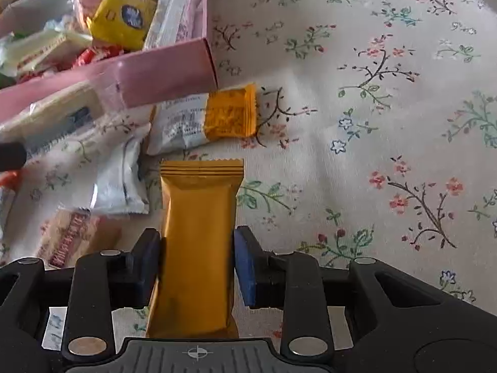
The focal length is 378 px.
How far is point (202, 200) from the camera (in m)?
0.137
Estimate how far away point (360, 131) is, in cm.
20.1
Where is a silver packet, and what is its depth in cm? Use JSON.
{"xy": [118, 181], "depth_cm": 21.3}
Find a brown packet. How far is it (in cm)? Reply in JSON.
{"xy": [73, 237], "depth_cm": 18.3}
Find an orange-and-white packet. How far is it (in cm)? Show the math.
Pixel: (204, 120)
Endpoints: (150, 131), (256, 109)
Size in the image = sqrt((256 - 150)^2 + (131 - 109)^2) = 108 px
Real size ≈ 6.7 cm
Distance from the camera = focal length * real size / size in the image = 378 * 6.7 / 108 = 23.4 cm
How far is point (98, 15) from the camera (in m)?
0.283
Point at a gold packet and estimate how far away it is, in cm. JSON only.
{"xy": [199, 216], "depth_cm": 13.2}
